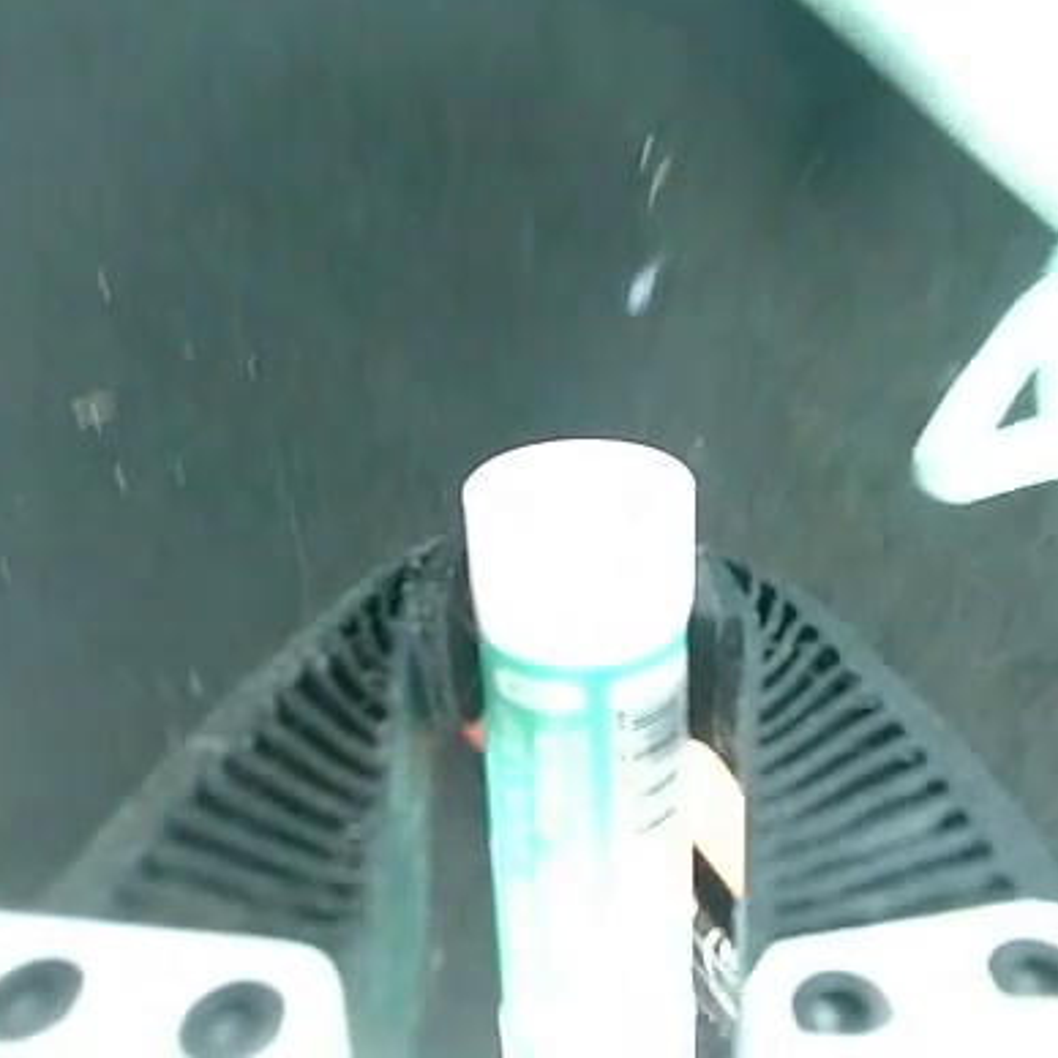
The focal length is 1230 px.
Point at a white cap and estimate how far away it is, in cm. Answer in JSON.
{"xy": [576, 524], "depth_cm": 11.6}
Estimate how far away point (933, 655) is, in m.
0.212
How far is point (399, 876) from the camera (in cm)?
9.5
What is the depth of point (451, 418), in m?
0.208
